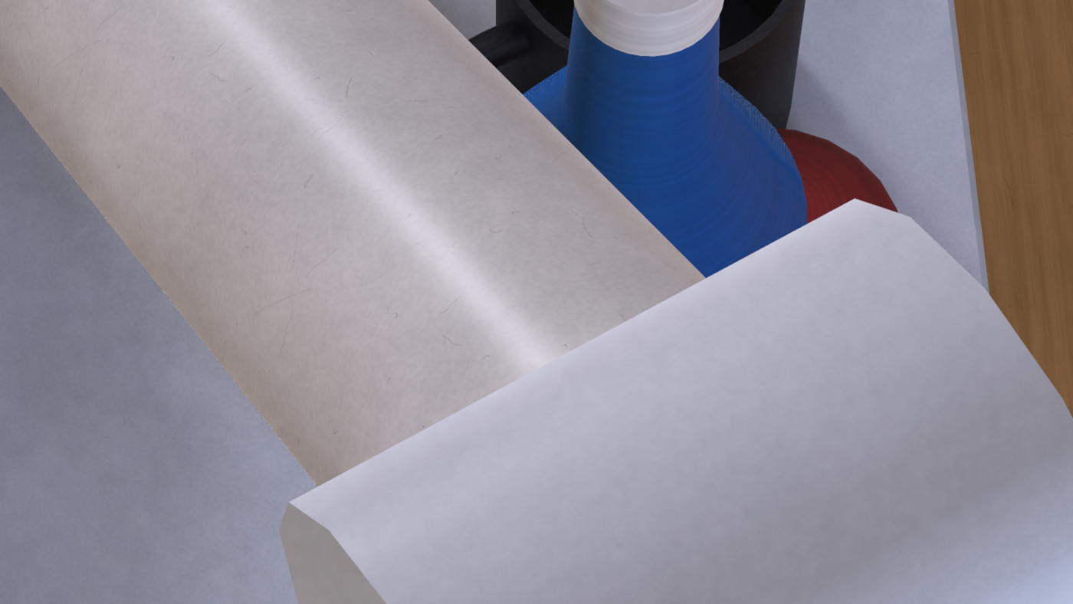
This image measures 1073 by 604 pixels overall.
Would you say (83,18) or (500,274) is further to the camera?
(83,18)

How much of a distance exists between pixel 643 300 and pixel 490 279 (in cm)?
2.0

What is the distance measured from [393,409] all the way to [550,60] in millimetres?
555

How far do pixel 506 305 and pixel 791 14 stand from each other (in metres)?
0.561

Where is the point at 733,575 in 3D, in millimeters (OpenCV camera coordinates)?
(22, 31, 501)

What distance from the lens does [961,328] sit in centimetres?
51.4

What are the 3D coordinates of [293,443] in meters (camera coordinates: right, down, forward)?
(-0.032, 0.019, 0.581)

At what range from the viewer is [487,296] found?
1.812ft

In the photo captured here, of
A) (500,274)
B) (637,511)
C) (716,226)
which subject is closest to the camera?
(637,511)

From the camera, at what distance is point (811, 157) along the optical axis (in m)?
1.100

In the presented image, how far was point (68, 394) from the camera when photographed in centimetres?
113.7

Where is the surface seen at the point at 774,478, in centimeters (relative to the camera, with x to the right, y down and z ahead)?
(2.7, 2.0, 50.6)

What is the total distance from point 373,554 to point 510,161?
88 mm

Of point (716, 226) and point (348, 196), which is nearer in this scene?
point (348, 196)

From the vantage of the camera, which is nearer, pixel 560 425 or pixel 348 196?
pixel 560 425

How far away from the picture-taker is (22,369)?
113.9 centimetres

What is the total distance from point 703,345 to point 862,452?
0.082 feet

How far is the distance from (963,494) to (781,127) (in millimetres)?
659

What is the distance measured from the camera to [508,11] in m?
1.110

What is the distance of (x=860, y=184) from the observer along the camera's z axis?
43.33 inches

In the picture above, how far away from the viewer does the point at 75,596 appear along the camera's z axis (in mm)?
1112

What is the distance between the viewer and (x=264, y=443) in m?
1.131

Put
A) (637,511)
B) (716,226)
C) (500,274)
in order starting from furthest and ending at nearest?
(716,226)
(500,274)
(637,511)
